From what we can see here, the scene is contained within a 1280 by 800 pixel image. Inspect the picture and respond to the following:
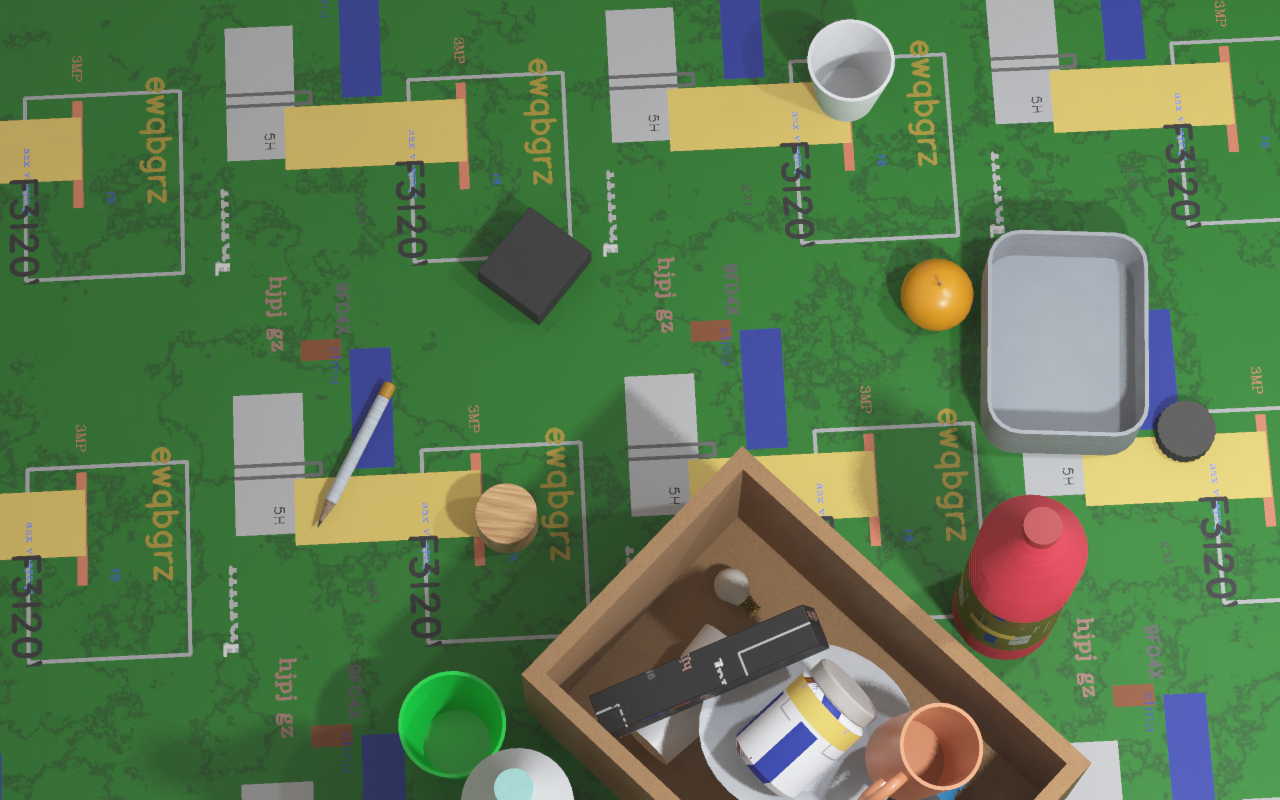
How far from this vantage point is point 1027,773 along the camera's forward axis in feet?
9.955

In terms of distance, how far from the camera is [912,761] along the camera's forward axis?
2.934 metres

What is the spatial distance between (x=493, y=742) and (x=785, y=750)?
0.282 meters

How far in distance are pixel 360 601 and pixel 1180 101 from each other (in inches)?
33.41

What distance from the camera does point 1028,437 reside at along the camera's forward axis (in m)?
3.084

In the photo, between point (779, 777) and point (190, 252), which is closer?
point (779, 777)

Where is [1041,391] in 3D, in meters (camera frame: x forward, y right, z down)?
(3.147, 0.348, -0.007)

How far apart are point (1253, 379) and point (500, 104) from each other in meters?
0.703

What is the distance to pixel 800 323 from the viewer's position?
3166 millimetres

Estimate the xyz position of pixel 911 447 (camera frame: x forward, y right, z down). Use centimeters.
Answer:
(313.7, 23.4, 4.1)

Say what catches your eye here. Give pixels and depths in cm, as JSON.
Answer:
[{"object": "bulb", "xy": [735, 590], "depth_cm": 307.3}, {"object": "cylinder", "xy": [506, 518], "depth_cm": 308.1}]

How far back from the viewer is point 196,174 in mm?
3202

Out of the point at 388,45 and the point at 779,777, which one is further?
the point at 388,45

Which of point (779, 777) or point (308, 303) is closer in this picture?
point (779, 777)

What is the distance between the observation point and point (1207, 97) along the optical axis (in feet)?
10.568

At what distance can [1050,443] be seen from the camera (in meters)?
3.101

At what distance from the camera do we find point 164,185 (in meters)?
3.199

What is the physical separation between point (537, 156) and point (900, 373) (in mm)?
374
